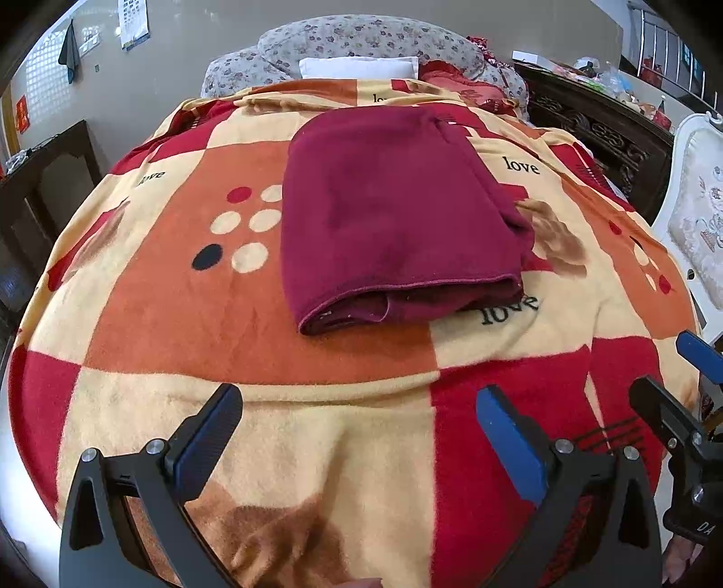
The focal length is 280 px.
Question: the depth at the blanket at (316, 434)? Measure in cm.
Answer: 12.9 centimeters

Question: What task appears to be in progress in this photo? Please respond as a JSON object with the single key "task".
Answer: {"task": "folding a maroon cloth item"}

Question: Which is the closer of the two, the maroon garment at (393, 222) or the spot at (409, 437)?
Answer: The spot at (409, 437)

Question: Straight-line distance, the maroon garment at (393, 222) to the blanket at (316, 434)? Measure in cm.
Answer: 14.3 centimeters

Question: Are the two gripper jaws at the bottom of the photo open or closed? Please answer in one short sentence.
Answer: The gripper jaws are open.

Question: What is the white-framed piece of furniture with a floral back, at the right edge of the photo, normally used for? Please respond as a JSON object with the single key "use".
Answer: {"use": "sitting"}

